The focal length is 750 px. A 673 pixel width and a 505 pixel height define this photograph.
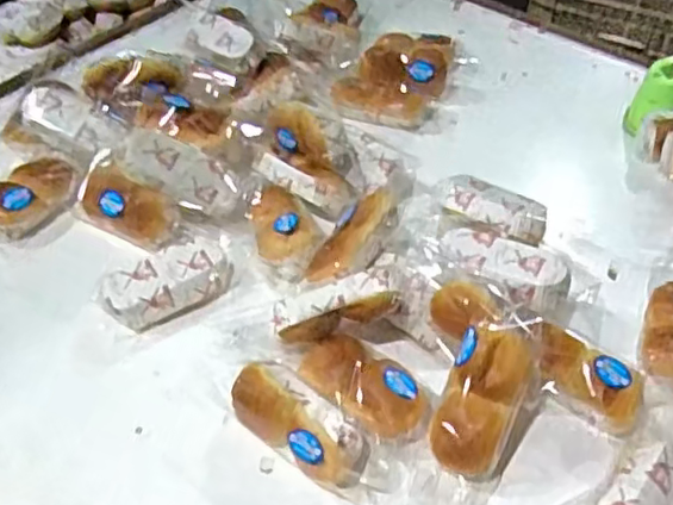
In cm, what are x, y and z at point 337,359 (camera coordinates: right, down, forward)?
(0.1, 10.9, 76.1)

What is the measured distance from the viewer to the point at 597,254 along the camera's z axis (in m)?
0.93

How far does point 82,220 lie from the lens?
976 millimetres

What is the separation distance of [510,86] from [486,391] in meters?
0.71

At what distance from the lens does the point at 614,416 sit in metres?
0.73

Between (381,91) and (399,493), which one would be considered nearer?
(399,493)

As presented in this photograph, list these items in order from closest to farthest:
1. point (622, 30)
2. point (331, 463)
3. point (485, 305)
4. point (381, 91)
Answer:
point (331, 463) < point (485, 305) < point (381, 91) < point (622, 30)

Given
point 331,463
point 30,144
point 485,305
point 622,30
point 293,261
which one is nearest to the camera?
point 331,463

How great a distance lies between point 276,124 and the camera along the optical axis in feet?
3.30

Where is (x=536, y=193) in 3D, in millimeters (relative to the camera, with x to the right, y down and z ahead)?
(282, -83, 1037)

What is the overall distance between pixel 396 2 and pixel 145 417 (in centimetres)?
95.7

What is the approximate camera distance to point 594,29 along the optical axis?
1587 mm

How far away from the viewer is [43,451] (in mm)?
739

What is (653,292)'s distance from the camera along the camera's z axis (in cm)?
84.5

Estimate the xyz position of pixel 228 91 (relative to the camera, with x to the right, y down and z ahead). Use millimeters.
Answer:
(-150, -224, 1047)

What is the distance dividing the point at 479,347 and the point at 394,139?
0.45m

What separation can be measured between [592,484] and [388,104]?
64.8 cm

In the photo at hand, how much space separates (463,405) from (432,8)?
3.118ft

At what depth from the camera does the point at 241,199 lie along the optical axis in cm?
91.1

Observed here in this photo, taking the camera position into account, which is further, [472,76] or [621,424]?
[472,76]

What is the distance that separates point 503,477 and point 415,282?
0.24 metres

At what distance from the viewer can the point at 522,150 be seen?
1.13m

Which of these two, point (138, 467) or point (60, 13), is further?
point (60, 13)
